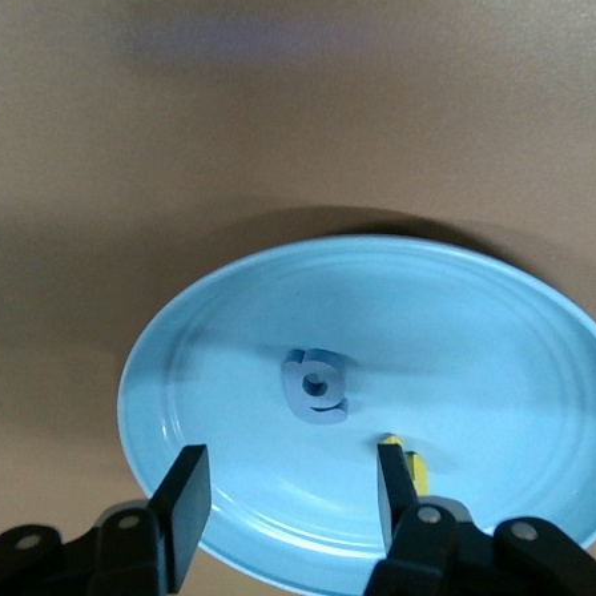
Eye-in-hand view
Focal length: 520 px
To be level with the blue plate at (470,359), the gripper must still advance 1.2 inches.
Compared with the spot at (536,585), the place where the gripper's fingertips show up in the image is higher.
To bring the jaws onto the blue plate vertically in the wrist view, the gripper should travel 1.0 inches up.
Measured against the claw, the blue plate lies right.
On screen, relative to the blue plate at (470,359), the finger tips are lower.
